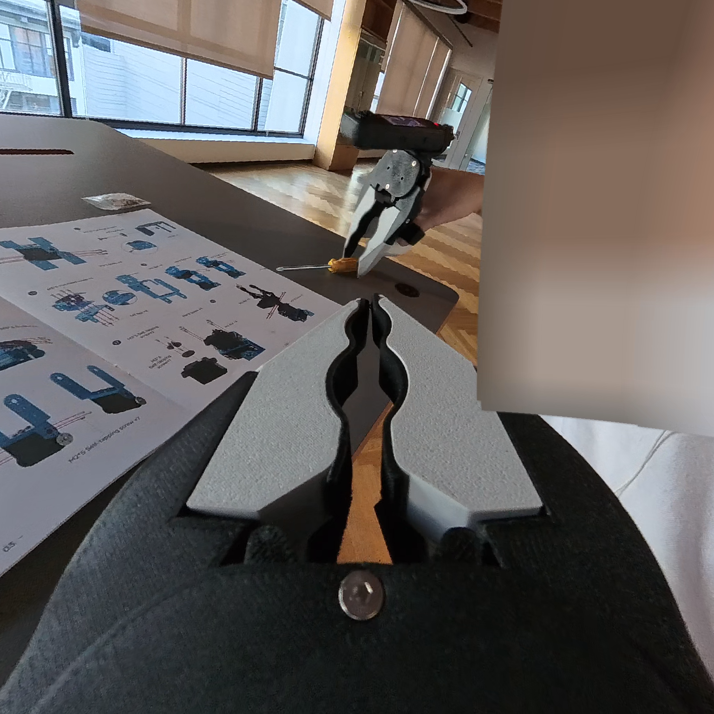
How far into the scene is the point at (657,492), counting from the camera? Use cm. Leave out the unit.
17.6

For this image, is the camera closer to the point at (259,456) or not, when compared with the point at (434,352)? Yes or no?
yes

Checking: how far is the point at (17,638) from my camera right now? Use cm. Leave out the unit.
15.6

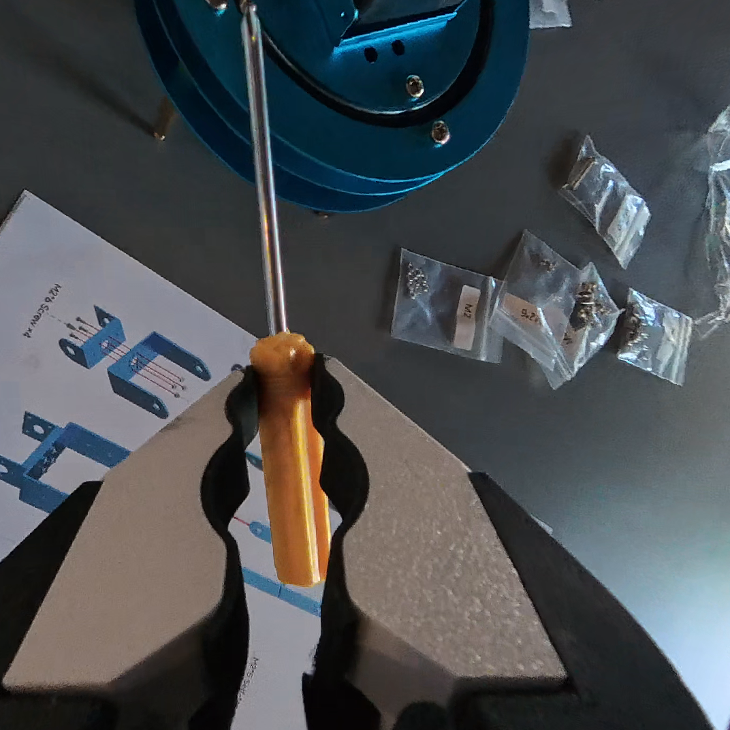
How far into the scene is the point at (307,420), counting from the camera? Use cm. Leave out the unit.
13.9

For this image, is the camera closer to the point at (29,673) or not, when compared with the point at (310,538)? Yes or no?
yes

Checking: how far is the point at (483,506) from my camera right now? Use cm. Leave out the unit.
9.1

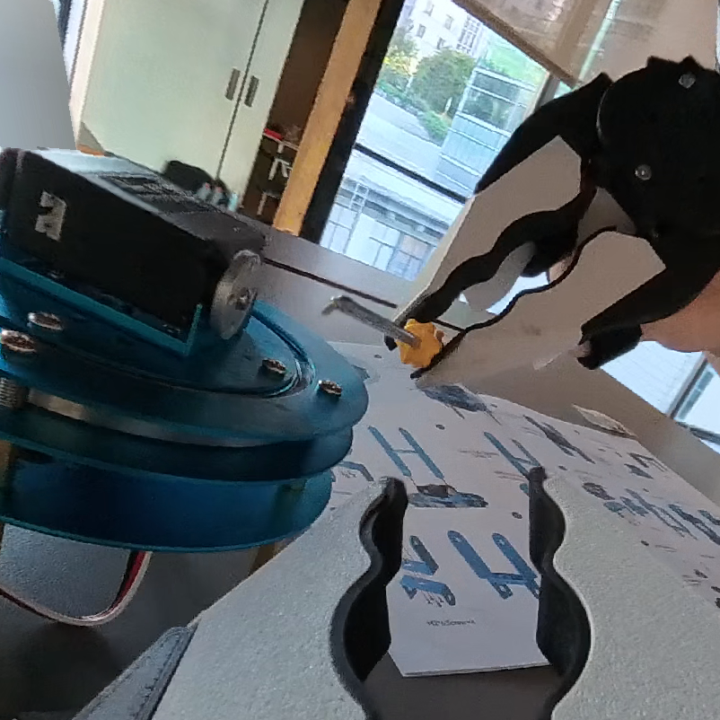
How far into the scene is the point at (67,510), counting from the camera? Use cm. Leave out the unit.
14.7

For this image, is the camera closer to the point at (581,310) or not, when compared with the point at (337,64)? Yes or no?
yes

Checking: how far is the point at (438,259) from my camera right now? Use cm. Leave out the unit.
28.5

